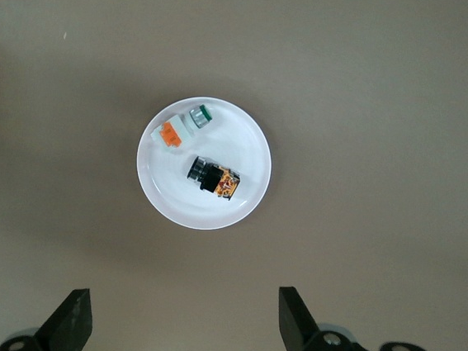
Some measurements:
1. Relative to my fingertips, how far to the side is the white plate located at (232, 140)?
With respect to the gripper tips, the lateral displacement of the white plate located at (232, 140) is 4.9 centimetres to the right.
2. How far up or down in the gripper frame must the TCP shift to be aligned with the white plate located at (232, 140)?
The up/down move of the end effector in its own frame that lines it up with the white plate located at (232, 140) is 7.7 centimetres up.
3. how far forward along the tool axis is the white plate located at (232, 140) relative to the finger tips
In the gripper's forward direction, the gap from the tips to the white plate located at (232, 140) measures 28.1 centimetres.
